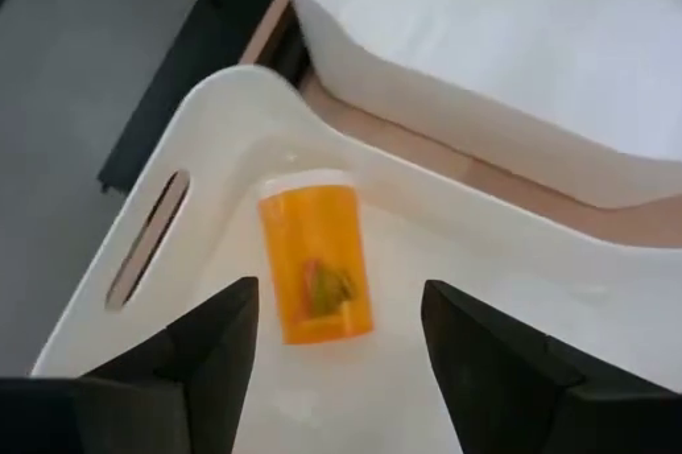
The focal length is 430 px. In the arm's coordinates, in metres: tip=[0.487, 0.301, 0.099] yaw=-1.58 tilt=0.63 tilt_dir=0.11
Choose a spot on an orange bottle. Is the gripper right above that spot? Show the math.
Orange bottle: pixel (308, 199)
Going straight down, the gripper lands at: (344, 314)
Gap right in the image ≈ -0.012 m
Gap up in the image ≈ 0.044 m
Image right, in the arm's axes = (cos(yaw), sin(yaw)) = (cos(-1.58), sin(-1.58)) = (-0.009, -1.000)
Image up, in the arm's axes = (-sin(yaw), cos(yaw)) = (1.000, -0.009)
Move = gap right × image right + gap up × image up = -0.012 × (-0.009, -1.000) + 0.044 × (1.000, -0.009) = (0.044, 0.012) m
Target = tip + move = (0.487, 0.301) + (0.044, 0.012) = (0.531, 0.313) m
Length of the move = √(0.044² + 0.012²) = 0.046 m
Lined up (within 0.02 m)? 0.046 ≥ 0.02, so no
